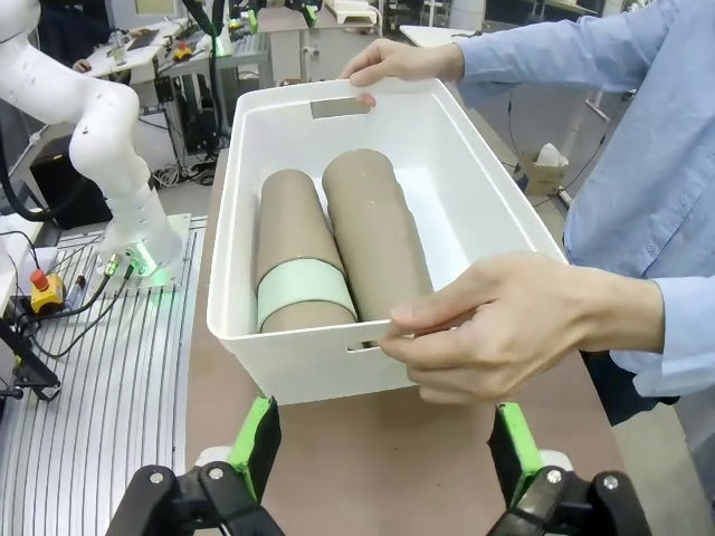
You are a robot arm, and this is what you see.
* **camera-to-point at (655, 319) distance:** 0.202 m
* **deeper object, the point at (436, 407) vs the point at (177, 44):** the point at (177, 44)
* **depth reading for the point at (198, 37):** 2.056 m
* **distance camera to the point at (30, 265):** 0.840 m
* **the point at (501, 281)-to-point at (566, 190) depth gap:** 2.169 m
